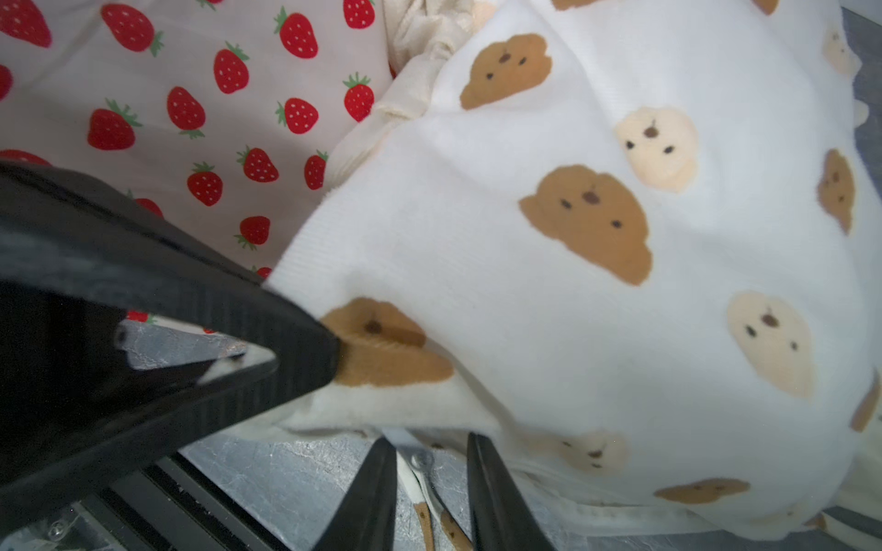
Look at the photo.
To point right at the bear-face pillowcase at x=596, y=311, I need to shift 4.7 cm right and 3.9 cm up.
Projected onto the approach axis, the distance from the fingertips to the bear-face pillowcase at x=596, y=311 comes to 1.4 cm.
